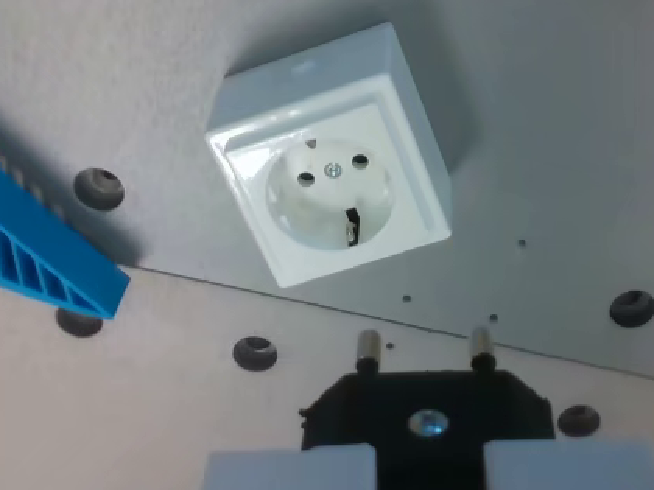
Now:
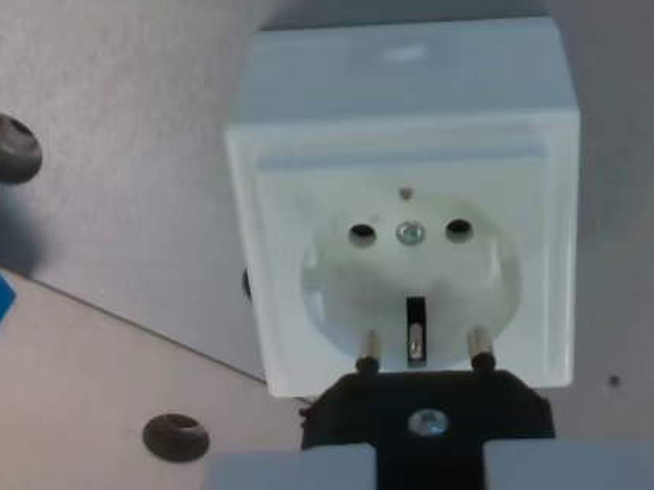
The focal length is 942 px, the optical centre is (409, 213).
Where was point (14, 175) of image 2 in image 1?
[110, 204]
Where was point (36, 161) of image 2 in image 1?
[121, 193]
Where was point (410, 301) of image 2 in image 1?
[347, 212]
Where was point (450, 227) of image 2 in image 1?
[355, 161]
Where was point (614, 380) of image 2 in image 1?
[521, 242]
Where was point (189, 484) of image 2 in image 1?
[273, 385]
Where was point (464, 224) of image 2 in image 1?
[363, 157]
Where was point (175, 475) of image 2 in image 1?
[259, 381]
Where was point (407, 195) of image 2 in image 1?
[313, 144]
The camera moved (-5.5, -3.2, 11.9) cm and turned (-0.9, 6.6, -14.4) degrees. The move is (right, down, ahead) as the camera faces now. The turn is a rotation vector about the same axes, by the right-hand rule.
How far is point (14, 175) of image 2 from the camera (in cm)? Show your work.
Same point in image 1: (110, 204)
Lens distortion: small
Corrected for the turn = (110, 204) rotated by (0.9, -6.6, 14.4) degrees = (1, 97)
Parallax in y = 97 - 175 = -78 px
Pixels from centre = 97 - 213 = -116 px
Depth = (focal length · move down - pixels from centre · move ahead) / parallax = (942 · (-3.2) - (-116) · 11.9) / (-78) = (-3014.4 - (-1380.4)) / (-78) = -1634 / (-78) = 20.9 cm
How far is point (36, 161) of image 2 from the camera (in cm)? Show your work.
Same point in image 1: (121, 193)
Lens distortion: small
Corrected for the turn = (121, 193) rotated by (0.9, -6.6, 14.4) degrees = (15, 89)
Parallax in y = 89 - 161 = -72 px
Pixels from centre = 89 - 213 = -124 px
Depth = (focal length · move down - pixels from centre · move ahead) / parallax = (942 · (-3.2) - (-124) · 11.9) / (-72) = (-3014.4 - (-1475.6)) / (-72) = -1538.8 / (-72) = 21.4 cm
